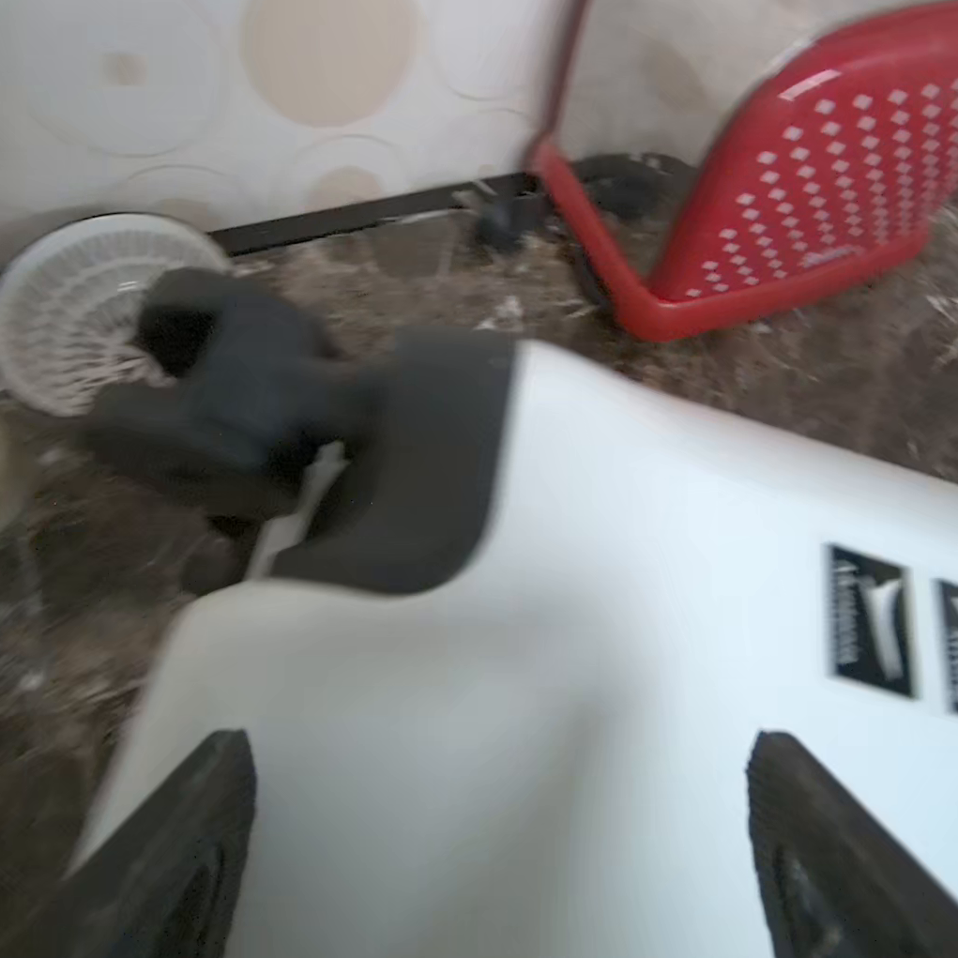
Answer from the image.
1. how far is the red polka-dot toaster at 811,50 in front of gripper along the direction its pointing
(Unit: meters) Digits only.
0.270
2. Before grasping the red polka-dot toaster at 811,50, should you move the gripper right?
yes
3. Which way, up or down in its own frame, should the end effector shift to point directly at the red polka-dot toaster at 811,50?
up
